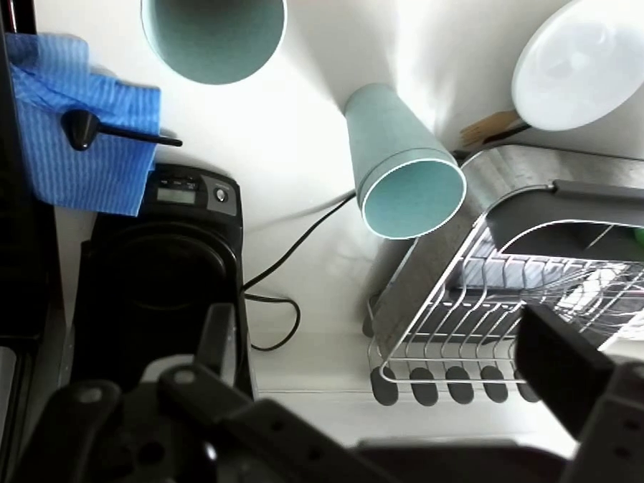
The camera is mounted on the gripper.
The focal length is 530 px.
Give the true size of the light blue cup seen at (409,194) along its longest axis. Use a full sentence. Answer: The length of the light blue cup seen at (409,194) is about 138mm.
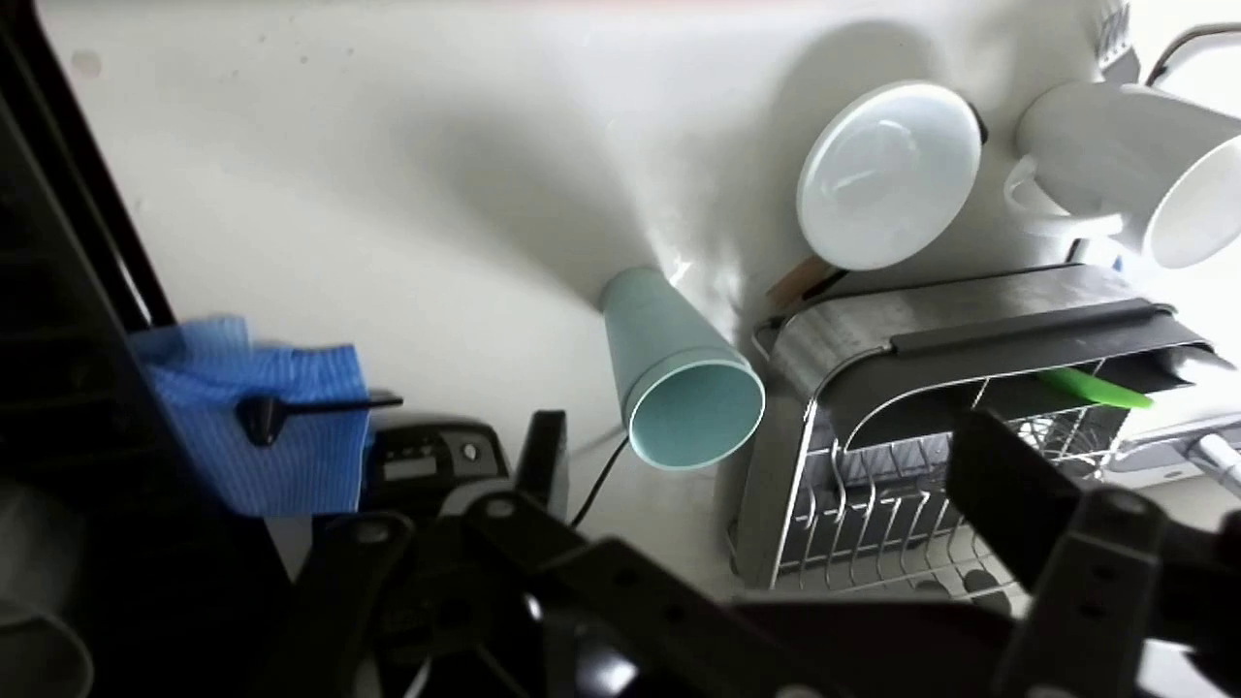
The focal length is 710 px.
Give the true size of the pale whitish-blue cup seen at (691,396) along its longest axis. Use a full sentence. Answer: The length of the pale whitish-blue cup seen at (691,396) is about 127mm.
